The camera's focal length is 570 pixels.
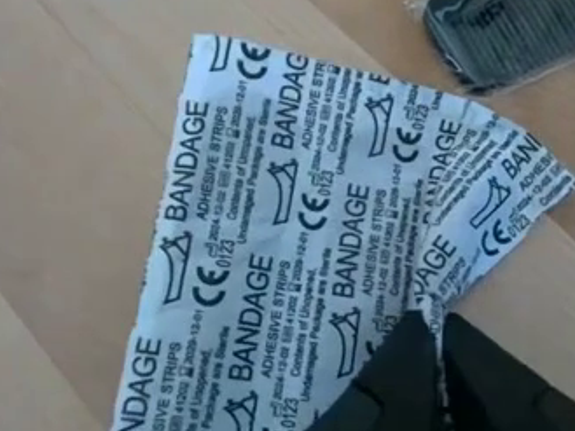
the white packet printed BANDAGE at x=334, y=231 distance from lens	4.3 in.
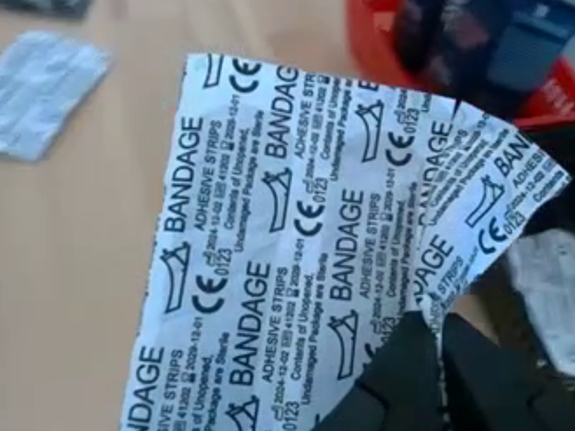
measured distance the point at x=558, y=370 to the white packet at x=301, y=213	6.9 in.
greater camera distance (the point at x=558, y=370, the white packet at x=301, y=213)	The point at x=558, y=370.
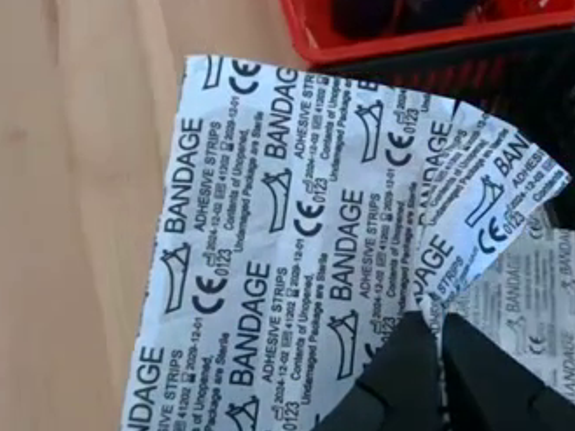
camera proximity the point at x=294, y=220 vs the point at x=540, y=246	The point at x=294, y=220.
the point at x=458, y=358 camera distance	3.2 in.
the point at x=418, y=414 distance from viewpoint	2.5 in.
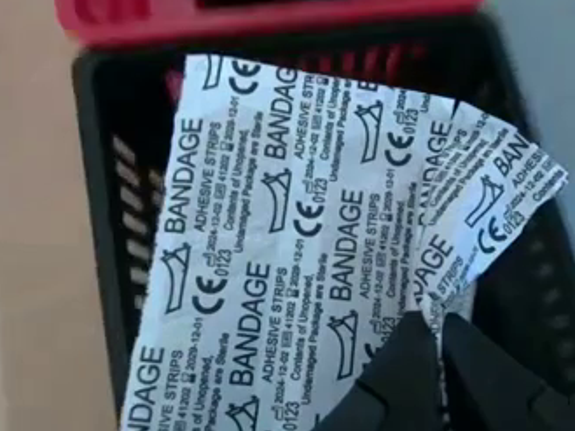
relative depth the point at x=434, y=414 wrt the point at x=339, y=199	-1.9 in.
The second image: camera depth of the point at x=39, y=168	12.6 in.
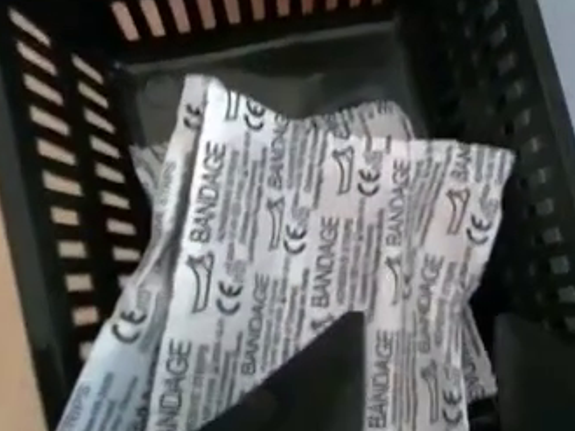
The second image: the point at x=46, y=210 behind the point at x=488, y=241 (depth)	7.7 in.
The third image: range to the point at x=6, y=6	10.6 in.
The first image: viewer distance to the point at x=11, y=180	5.1 in.
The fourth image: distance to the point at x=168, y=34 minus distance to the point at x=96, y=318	-1.3 in.
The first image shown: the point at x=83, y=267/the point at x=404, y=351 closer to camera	The point at x=404, y=351.
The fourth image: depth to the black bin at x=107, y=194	5.5 in.
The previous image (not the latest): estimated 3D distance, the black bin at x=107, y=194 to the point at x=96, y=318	2.3 in.
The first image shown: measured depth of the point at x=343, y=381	4.1 in.
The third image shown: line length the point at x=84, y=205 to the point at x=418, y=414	7.8 in.
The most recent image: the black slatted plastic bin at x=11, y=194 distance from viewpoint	4.4 in.
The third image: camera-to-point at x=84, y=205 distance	9.3 in.
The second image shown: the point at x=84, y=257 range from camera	11.5 in.
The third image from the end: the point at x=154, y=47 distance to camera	10.3 in.
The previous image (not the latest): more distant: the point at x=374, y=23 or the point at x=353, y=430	The point at x=374, y=23.
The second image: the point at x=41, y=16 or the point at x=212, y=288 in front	The point at x=212, y=288.
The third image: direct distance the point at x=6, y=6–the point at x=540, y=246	9.8 in.
